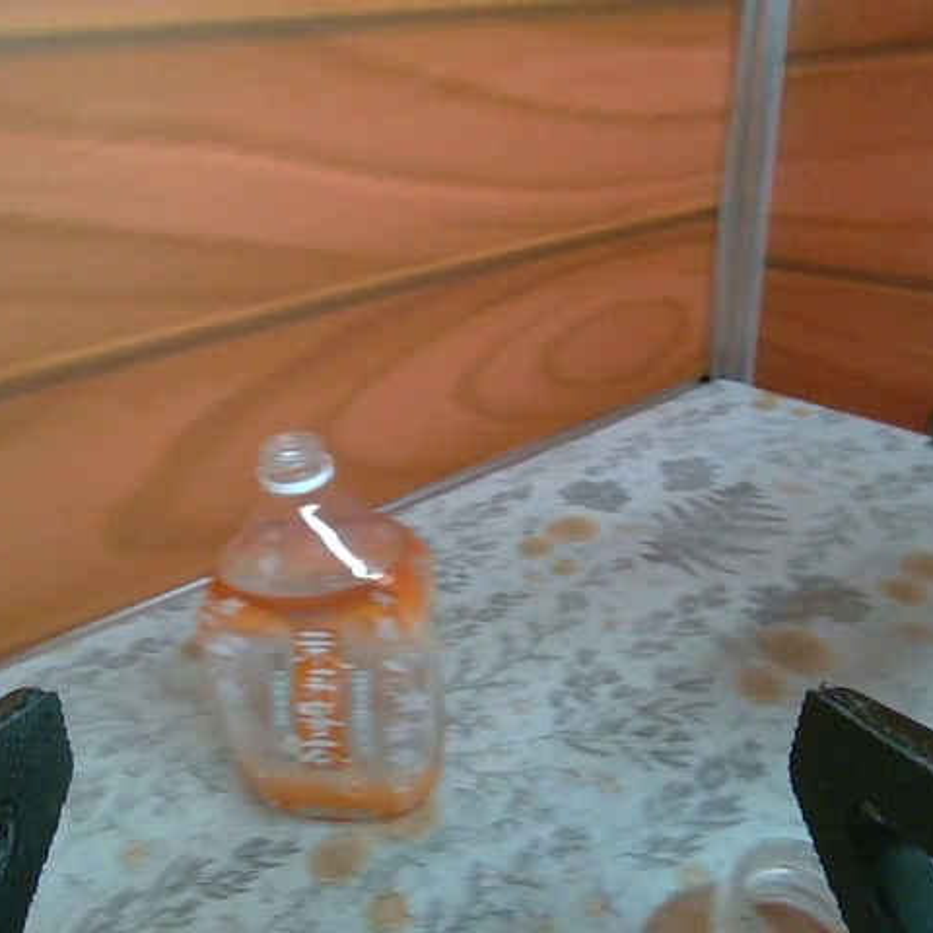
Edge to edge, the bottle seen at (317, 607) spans 0.105 meters.
